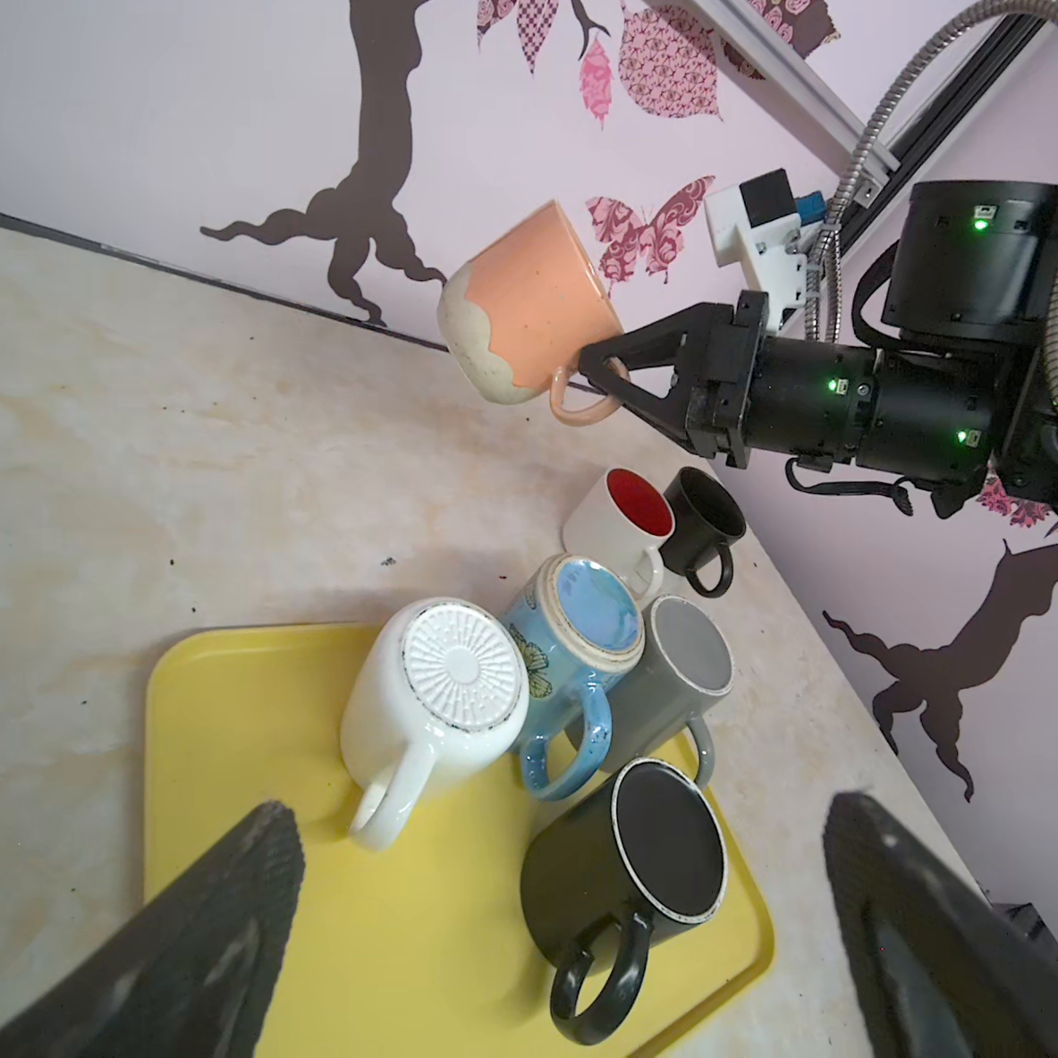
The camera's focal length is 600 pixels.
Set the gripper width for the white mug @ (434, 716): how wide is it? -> ~7.8 cm
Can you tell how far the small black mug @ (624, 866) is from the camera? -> ~30.2 cm
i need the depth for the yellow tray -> ~30.7 cm
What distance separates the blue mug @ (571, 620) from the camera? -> ~36.3 cm
